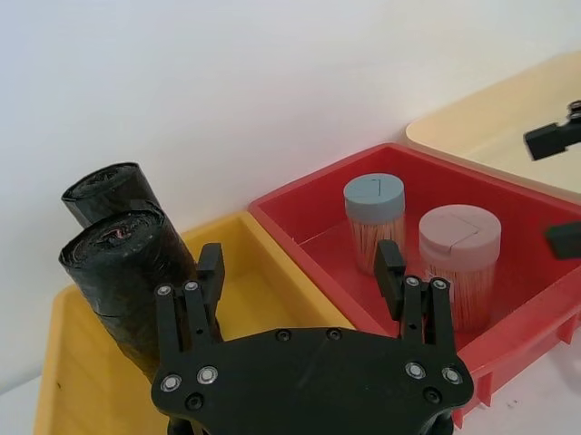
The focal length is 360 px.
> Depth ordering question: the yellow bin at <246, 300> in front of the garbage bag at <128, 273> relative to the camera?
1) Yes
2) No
2) No
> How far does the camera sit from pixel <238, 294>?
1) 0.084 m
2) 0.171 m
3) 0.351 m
3) 0.351 m
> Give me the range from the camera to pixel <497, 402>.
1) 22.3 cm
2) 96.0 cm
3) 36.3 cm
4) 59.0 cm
1) 22.3 cm
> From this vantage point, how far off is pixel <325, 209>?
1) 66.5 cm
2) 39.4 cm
2) 39.4 cm
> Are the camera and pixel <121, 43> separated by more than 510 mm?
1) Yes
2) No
2) No
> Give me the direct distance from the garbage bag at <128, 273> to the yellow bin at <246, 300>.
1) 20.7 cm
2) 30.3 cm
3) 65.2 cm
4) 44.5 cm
1) 20.7 cm
